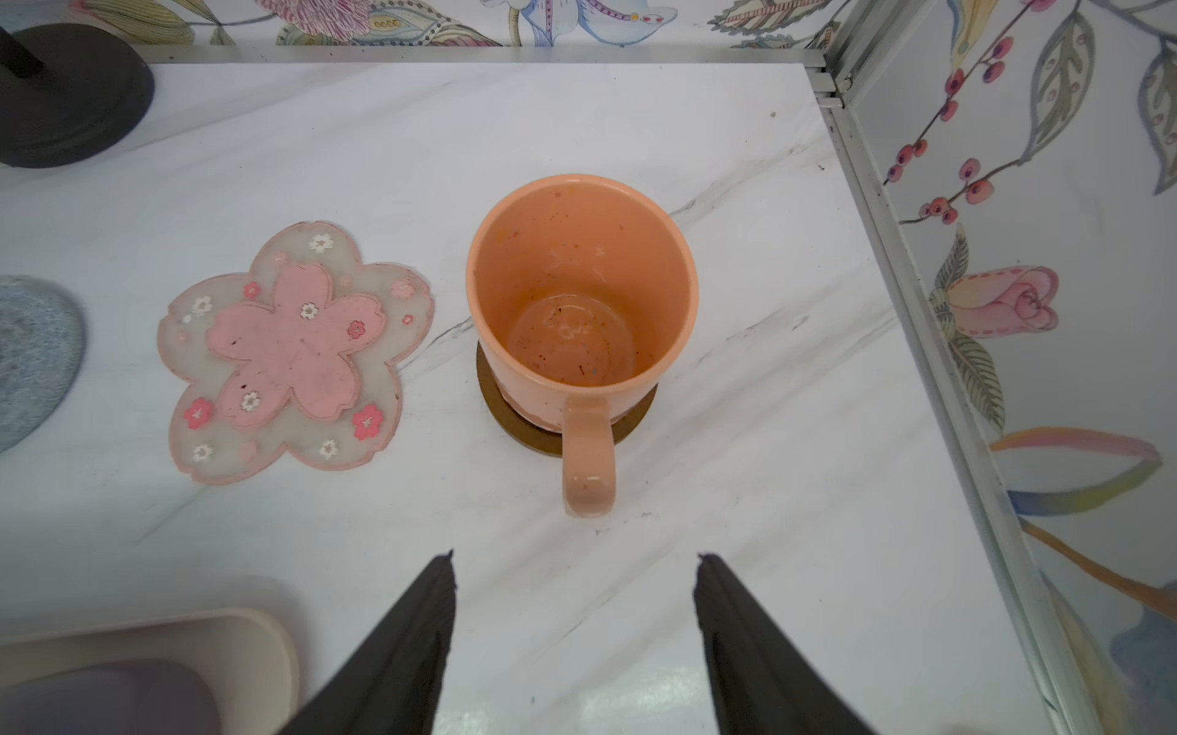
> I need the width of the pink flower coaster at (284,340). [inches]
That'd be about 6 in.
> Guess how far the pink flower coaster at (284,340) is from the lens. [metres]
Its depth is about 0.24 m.
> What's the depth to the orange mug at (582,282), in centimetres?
Roughly 23 cm from the viewpoint.
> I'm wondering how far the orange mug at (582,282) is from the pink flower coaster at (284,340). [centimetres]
Just about 18 cm.
